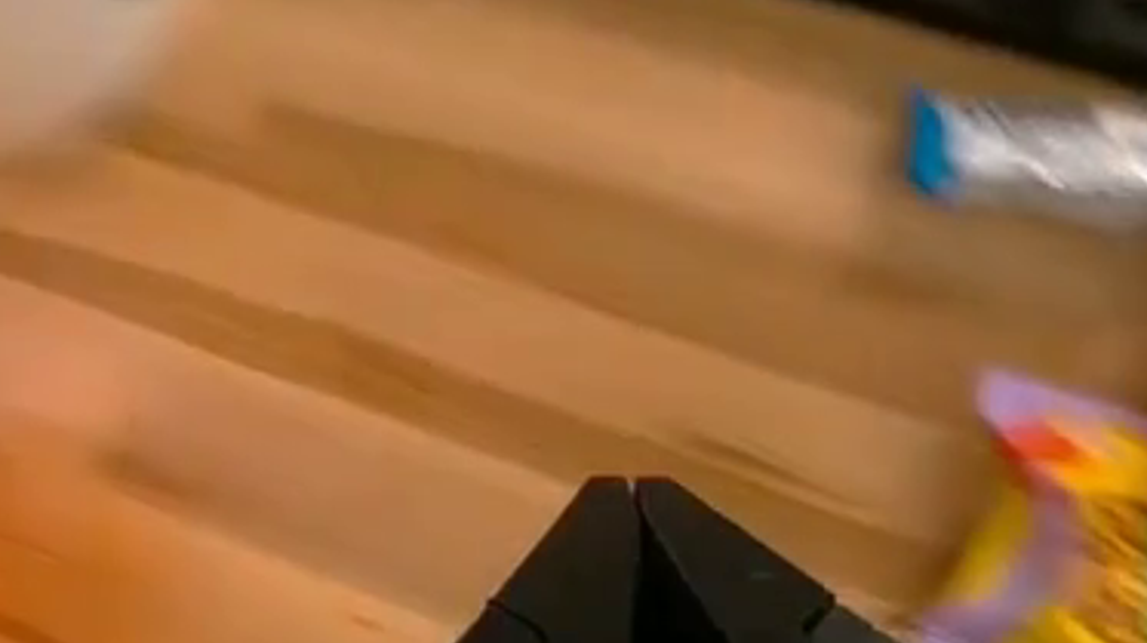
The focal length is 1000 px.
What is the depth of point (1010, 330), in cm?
24.5
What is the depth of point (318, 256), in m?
0.268
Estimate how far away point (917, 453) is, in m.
0.243
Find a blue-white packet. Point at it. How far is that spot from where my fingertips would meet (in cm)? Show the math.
Where the fingertips would meet: pixel (644, 517), depth ≈ 10.9 cm
Blue-white packet: pixel (1105, 164), depth ≈ 23.0 cm
Ahead = object depth − fingertip depth = 23.0 − 10.9 = 12.1 cm
Right of the fingertips ≈ 11.8 cm
Down from the fingertips ≈ -6.1 cm
Distance = √(ahead² + right² + down²) = √(12.1² + 11.8² + (-6.1)²) = 18.0 cm
